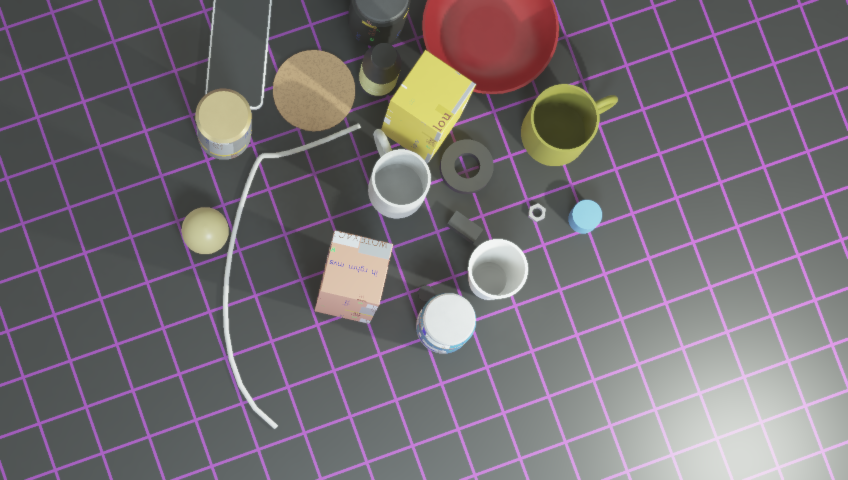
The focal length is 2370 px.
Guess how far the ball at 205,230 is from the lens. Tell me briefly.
Looks like 284 cm.
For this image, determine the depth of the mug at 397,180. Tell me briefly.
Maybe 291 cm.
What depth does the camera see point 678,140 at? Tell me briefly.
Point 678,140 sits about 295 cm away.
